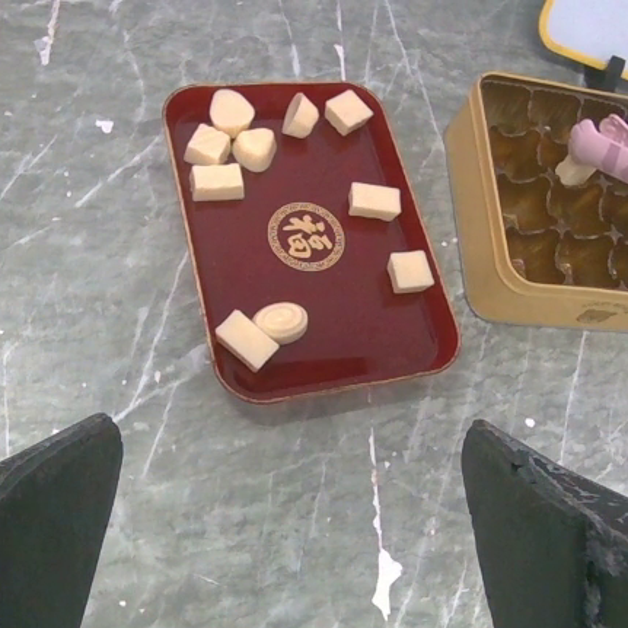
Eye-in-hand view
Turning the image 90 degrees counterclockwise, in which half would the gold tin at (587, 255) land, bottom or top?
A) top
B) bottom
=> A
If this image were split down the middle into two tiles, which tile would hold the part of the gold tin at (587, 255), right or left?
A) right
B) left
=> A
